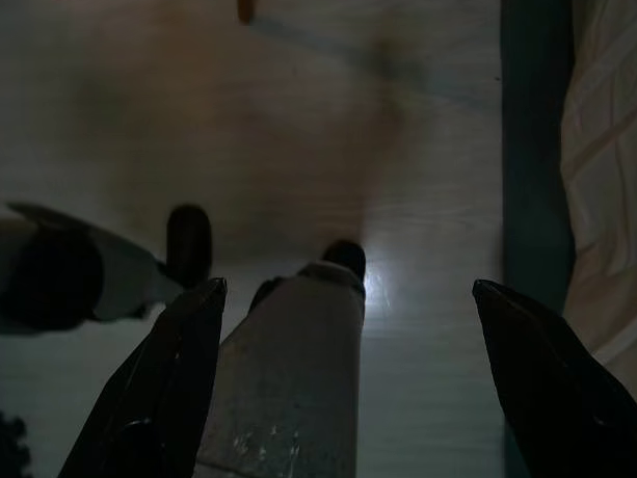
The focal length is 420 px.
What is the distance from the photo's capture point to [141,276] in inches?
16.62

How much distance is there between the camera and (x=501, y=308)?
94mm

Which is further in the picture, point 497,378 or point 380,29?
point 380,29

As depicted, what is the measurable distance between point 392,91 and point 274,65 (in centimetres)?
17.3

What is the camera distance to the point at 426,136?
591mm

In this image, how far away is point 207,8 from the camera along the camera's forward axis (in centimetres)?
61.2

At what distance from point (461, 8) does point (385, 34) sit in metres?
0.106

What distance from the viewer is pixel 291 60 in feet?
1.979

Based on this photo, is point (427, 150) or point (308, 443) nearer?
point (308, 443)

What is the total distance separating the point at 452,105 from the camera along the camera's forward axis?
1.912ft

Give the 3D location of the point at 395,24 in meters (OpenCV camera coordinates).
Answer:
(0.106, -0.297, 0.581)

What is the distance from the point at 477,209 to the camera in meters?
0.588

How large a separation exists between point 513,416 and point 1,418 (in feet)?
2.864

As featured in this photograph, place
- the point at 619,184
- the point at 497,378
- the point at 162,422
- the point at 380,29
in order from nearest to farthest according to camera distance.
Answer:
the point at 162,422 → the point at 497,378 → the point at 619,184 → the point at 380,29

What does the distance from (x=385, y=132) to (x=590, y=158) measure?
0.881ft

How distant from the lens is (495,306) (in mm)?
97

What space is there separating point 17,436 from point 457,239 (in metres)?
0.776

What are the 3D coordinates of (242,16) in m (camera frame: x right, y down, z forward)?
(-0.110, -0.322, 0.604)

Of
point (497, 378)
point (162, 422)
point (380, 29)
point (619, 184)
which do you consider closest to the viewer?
point (162, 422)

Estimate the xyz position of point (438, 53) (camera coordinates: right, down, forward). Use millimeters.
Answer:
(164, -255, 577)

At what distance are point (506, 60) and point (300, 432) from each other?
564mm

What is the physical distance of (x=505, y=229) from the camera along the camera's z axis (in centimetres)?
57.8
